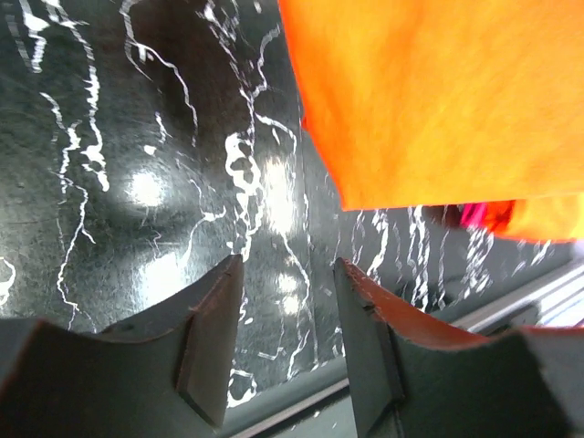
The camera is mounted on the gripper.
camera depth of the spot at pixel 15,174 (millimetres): 186
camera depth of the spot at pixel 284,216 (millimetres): 277
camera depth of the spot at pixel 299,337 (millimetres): 299
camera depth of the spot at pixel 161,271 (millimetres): 232
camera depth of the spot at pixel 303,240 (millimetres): 289
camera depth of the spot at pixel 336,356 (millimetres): 323
